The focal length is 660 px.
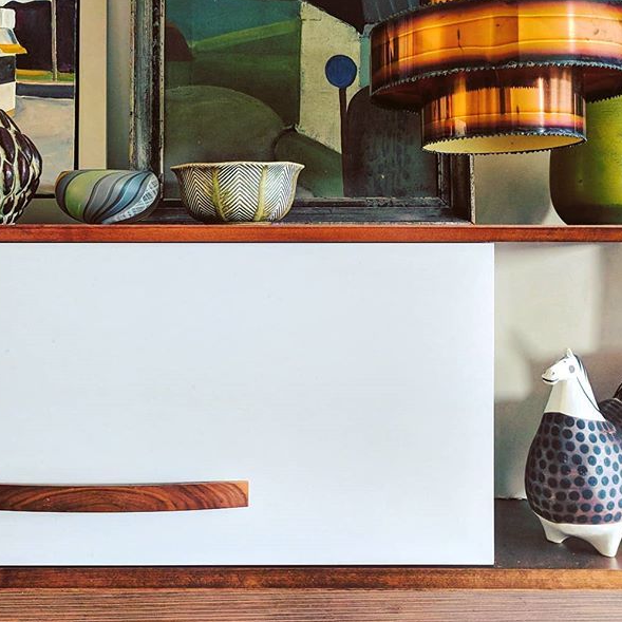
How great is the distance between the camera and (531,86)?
1.90 ft

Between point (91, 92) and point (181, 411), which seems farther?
point (91, 92)

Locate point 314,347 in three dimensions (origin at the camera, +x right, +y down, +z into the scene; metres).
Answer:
(0.00, 0.04, 0.65)

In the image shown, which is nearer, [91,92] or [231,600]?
[231,600]

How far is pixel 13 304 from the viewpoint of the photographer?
0.64 metres

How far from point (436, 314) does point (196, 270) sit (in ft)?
0.78

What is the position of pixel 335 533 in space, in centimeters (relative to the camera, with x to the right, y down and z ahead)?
(2, 22, 66)

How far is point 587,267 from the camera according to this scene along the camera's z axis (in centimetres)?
95

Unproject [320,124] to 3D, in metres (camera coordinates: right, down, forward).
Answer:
(0.01, -0.25, 0.88)

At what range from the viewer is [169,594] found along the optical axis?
66 centimetres

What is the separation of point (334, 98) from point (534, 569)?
0.62 meters

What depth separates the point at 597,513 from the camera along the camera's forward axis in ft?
2.38

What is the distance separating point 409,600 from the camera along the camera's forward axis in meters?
0.66

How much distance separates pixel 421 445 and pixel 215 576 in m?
0.24

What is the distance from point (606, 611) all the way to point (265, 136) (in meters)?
0.68

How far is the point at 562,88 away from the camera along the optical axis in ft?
1.93

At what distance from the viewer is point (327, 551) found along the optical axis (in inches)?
25.9

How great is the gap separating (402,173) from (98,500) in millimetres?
545

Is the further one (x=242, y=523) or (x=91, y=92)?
(x=91, y=92)

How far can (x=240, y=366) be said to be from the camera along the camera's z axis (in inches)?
25.4

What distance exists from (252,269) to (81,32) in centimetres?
49
